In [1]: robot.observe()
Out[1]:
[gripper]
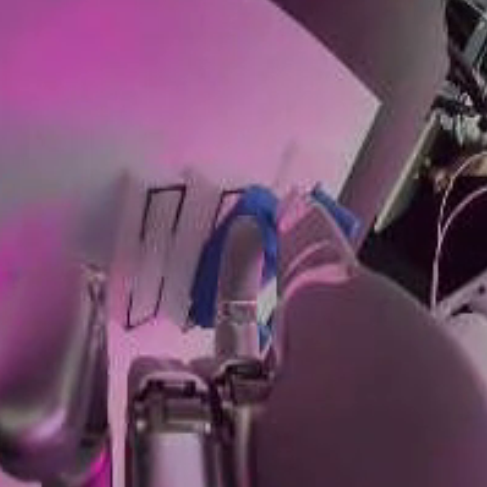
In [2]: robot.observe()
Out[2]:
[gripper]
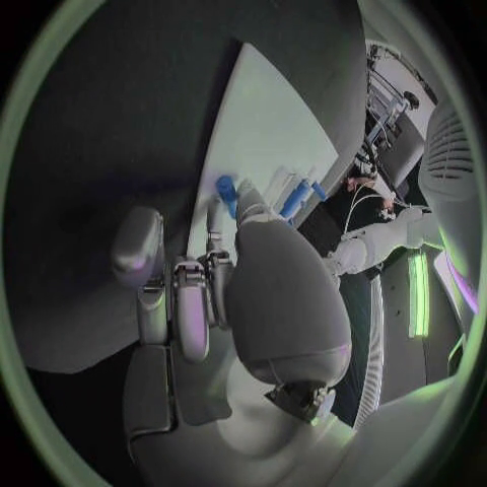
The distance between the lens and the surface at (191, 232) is 5.4in.
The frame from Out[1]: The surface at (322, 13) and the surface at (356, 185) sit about 10.0in from each other.
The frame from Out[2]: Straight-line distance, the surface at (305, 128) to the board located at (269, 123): 2.7in.
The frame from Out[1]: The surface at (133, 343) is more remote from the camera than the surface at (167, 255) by 1.0in.
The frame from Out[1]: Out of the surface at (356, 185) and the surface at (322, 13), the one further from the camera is the surface at (356, 185).
